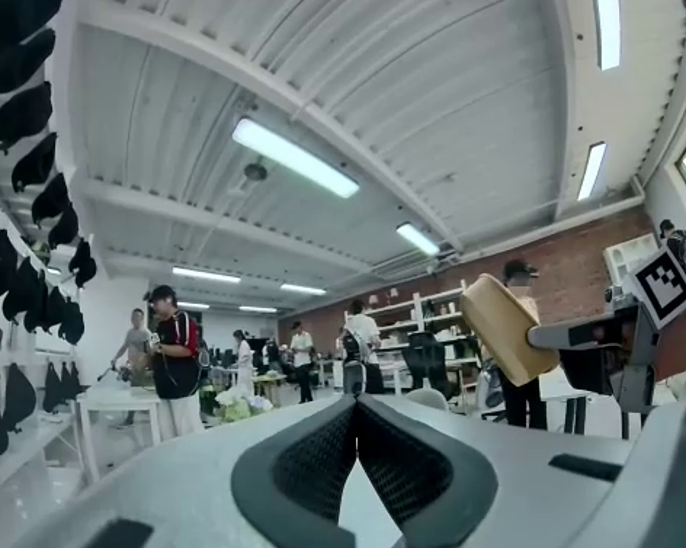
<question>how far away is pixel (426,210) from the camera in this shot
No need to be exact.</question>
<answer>about 280 cm</answer>
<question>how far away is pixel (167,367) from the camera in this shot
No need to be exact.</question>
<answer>about 137 cm</answer>
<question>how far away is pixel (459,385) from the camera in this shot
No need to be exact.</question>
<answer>about 219 cm</answer>
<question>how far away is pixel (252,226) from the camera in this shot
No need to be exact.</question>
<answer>about 302 cm</answer>
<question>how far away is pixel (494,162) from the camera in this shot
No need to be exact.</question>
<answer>about 216 cm</answer>
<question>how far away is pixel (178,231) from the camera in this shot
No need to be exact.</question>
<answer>about 289 cm</answer>
